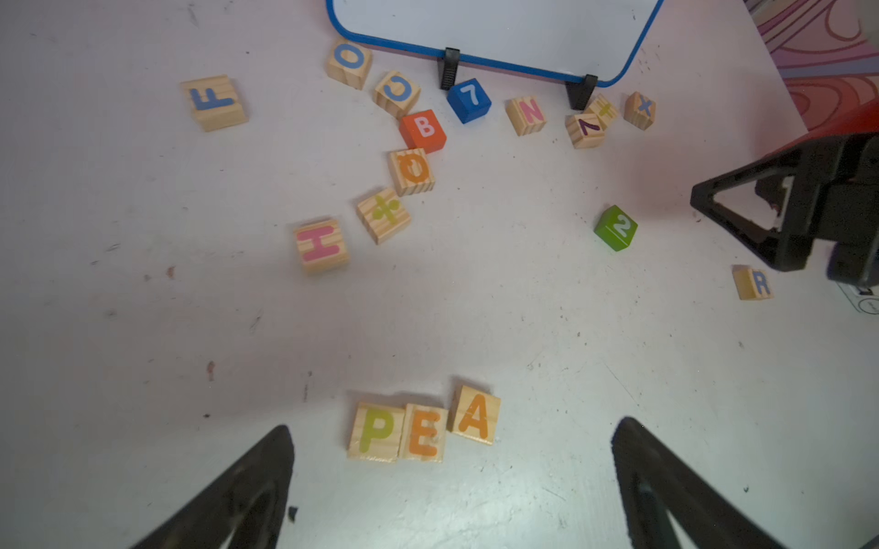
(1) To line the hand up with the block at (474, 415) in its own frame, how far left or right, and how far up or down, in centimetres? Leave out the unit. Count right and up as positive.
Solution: [2.3, -8.7]
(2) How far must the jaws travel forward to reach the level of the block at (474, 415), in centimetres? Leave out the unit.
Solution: 8.1
